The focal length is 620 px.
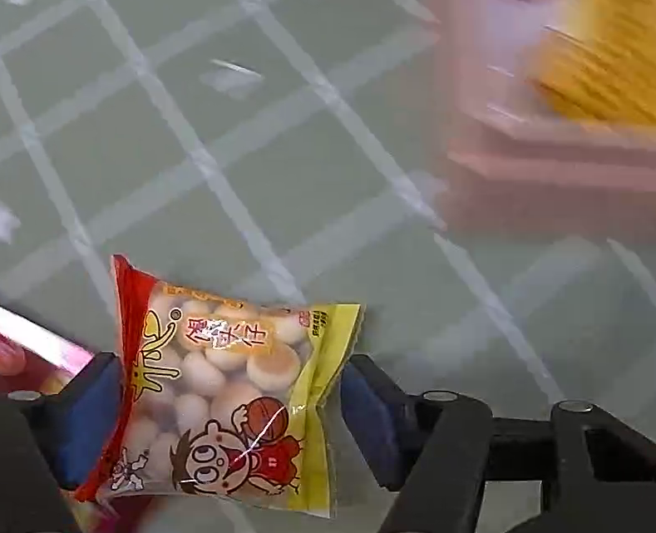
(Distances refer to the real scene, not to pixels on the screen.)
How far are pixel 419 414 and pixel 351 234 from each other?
0.11m

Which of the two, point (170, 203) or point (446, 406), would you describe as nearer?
point (446, 406)

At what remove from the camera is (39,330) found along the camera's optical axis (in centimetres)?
18.4

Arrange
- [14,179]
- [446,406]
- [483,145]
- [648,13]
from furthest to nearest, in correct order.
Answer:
1. [14,179]
2. [648,13]
3. [483,145]
4. [446,406]

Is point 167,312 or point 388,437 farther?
point 167,312

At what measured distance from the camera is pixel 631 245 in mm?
198

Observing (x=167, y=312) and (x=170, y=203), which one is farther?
(x=170, y=203)

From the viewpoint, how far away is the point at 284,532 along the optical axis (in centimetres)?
17.5

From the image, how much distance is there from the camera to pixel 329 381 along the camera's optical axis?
0.18 m

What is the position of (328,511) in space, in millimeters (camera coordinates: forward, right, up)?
(172, 2, -72)

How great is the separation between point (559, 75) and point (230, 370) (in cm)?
13.0

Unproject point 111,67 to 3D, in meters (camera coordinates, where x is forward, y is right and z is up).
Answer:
(0.220, -0.082, 0.076)

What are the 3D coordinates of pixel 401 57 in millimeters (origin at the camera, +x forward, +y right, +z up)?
(219, 29, 76)

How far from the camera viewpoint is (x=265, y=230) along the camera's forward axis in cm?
20.1

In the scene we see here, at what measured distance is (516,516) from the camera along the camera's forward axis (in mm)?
168

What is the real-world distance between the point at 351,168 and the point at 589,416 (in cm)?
13.4

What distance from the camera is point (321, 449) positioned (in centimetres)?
17.1

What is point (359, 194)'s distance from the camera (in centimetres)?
20.5

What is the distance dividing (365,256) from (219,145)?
0.06 metres

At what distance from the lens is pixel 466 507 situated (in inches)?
2.70

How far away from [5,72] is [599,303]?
242 mm

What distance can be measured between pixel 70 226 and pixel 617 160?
0.17 m

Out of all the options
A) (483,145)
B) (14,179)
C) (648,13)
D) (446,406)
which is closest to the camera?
(446,406)
